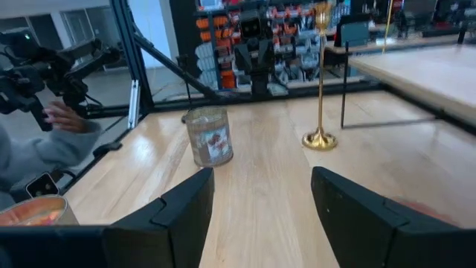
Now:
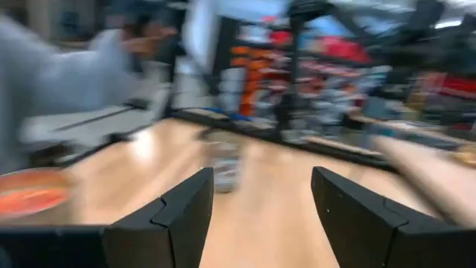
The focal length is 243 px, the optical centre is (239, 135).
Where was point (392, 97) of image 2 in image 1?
[365, 18]
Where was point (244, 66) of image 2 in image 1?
[211, 39]
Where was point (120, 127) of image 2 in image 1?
[107, 138]
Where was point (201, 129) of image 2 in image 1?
[184, 113]
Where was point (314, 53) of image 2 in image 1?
[273, 1]
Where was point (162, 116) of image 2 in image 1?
[143, 114]
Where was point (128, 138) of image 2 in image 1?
[117, 146]
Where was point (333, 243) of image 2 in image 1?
on the gripper
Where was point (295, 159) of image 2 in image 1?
[287, 109]
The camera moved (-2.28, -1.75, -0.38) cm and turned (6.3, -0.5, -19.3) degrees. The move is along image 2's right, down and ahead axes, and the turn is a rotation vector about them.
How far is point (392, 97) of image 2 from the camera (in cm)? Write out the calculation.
Same point in image 1: (365, 18)
Lens distortion: small
Corrected for the turn = (365, 18) rotated by (-6.3, 0.5, 19.3) degrees = (389, 95)
Shift in x = 389 - 392 = -3 px, too small to triangulate
Estimated depth ≈ 218.5 cm
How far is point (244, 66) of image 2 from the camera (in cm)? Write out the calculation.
Same point in image 1: (211, 39)
Lens distortion: small
Corrected for the turn = (211, 39) rotated by (-6.3, 0.5, 19.3) degrees = (242, 65)
Shift in x = 242 - 244 = -2 px, too small to triangulate
Estimated depth ≈ 285.5 cm
